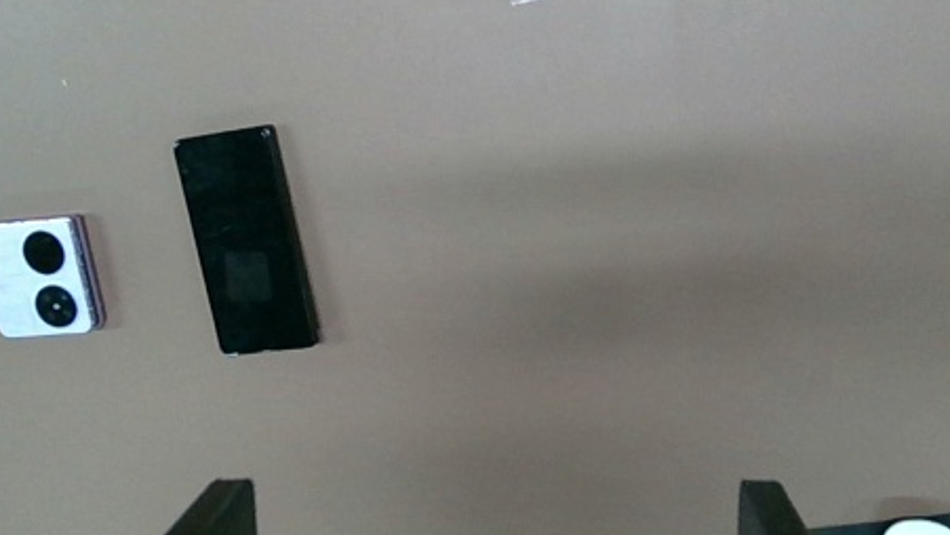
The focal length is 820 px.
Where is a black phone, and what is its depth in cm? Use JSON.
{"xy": [241, 213], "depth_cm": 55.8}
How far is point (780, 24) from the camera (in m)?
0.502
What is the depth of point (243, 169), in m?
0.551
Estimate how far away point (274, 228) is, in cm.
55.6
